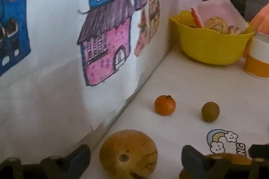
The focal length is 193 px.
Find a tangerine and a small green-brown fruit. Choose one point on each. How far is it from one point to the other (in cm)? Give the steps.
Tangerine: at (164, 105), depth ≈ 25.6 cm
Small green-brown fruit: at (210, 112), depth ≈ 24.9 cm
Gap across the image ≈ 6.4 cm
Depth gap = 25.6 − 24.9 = 0.7 cm
Total distance = √(gap across the image² + depth gap²) = √(6.4² + 0.7²) = 6.4 cm
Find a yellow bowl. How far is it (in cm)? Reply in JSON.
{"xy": [212, 43], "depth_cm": 37.1}
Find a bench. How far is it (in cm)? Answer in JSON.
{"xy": [251, 98], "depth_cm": 32.4}
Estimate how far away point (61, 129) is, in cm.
13.0
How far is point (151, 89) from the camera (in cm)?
32.0
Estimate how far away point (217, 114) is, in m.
0.25
